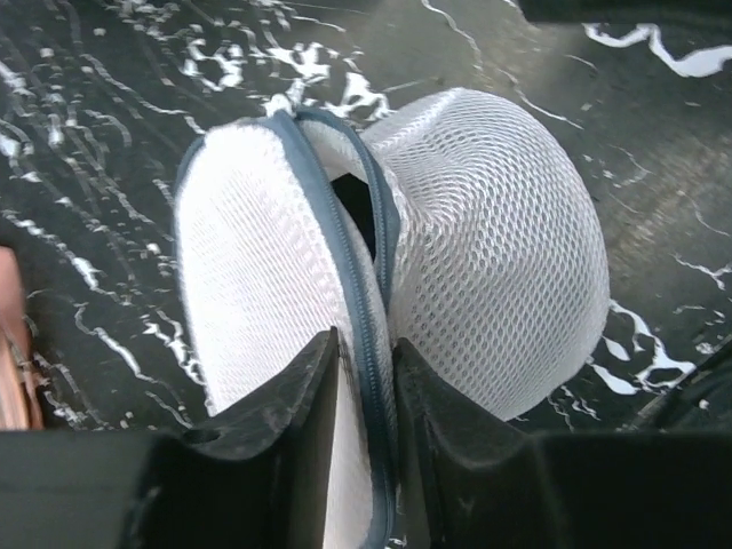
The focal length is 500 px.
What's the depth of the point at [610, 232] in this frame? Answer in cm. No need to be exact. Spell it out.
twenty-six centimetres
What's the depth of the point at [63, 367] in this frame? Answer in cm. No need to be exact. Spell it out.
forty centimetres
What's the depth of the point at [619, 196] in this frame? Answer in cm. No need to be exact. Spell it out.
twenty-five centimetres
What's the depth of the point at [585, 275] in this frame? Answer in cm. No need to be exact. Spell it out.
eighteen centimetres
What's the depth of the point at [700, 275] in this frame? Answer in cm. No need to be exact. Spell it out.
twenty-five centimetres
